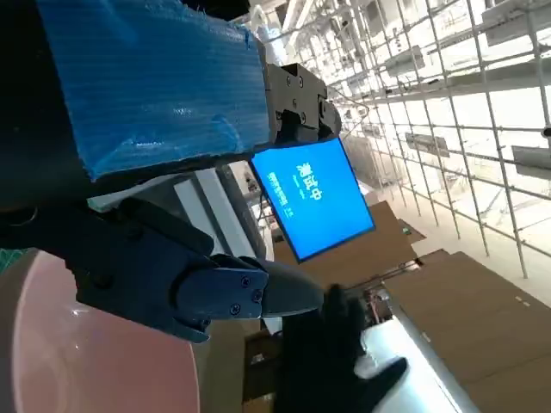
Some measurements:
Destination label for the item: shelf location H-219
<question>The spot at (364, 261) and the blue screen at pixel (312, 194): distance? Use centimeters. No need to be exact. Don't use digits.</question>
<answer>two hundred seven centimetres</answer>
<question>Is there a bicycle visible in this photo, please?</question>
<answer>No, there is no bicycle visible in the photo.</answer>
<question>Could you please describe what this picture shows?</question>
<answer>A dark robotic gripper with blue tape on it is seen up close, with a pink rounded object at the lower left, a lit blue screen with white Chinese text, brown surfaces and a bright metal grid in the background.</answer>
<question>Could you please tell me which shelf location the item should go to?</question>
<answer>The item should go to shelf location H-219.</answer>
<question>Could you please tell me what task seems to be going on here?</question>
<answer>It seems that some kind of robot test is under way, though the exact task isn't clear.</answer>
